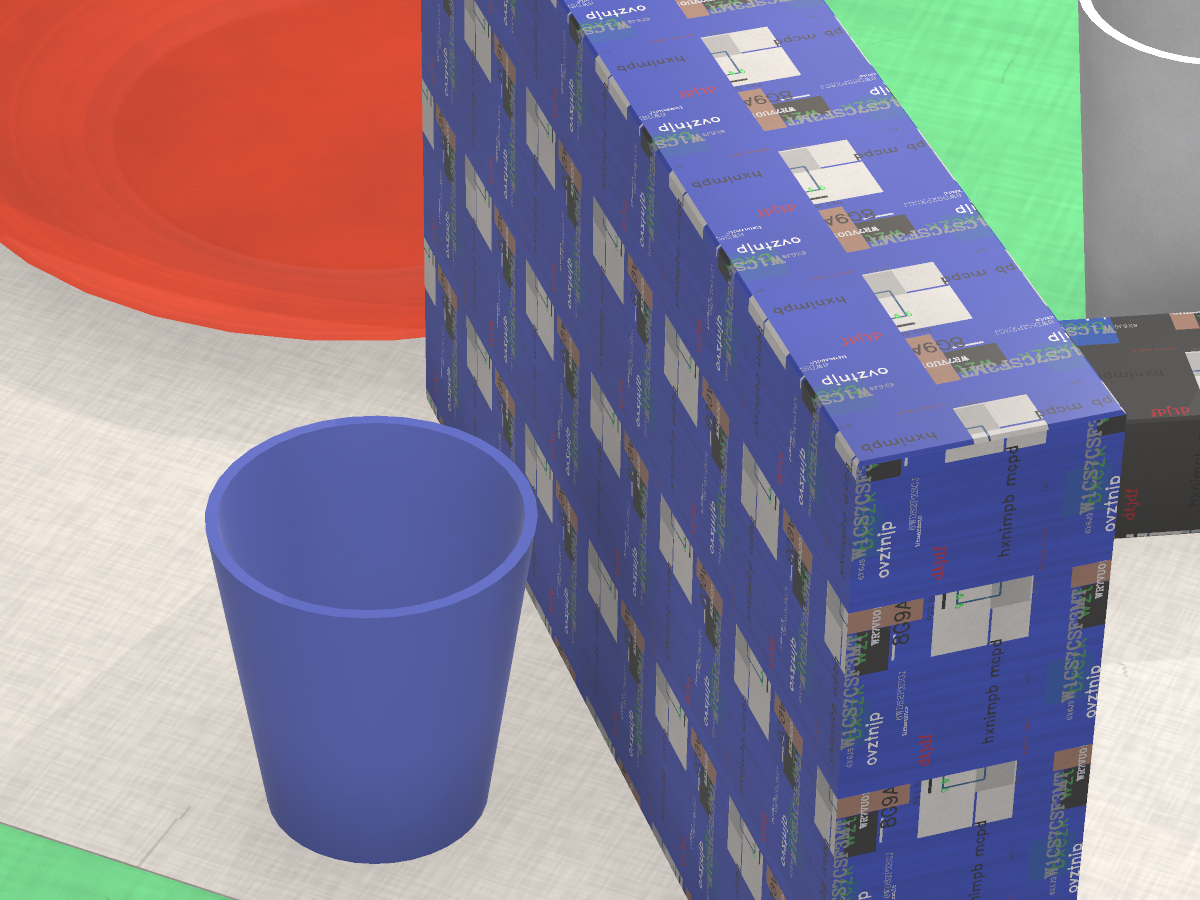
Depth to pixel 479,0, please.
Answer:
The camera is 109.7 cm from pixel 479,0.
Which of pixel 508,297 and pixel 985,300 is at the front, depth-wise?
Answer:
Pixel 985,300 is closest.
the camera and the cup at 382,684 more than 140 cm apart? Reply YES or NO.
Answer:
NO
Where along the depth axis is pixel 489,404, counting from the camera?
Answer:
I'd say 116.2 cm.
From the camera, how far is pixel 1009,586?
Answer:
Roughly 91.9 cm.
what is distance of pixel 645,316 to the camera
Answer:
100.9 cm or so.
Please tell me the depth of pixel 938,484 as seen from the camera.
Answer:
Estimated at 89.6 cm.
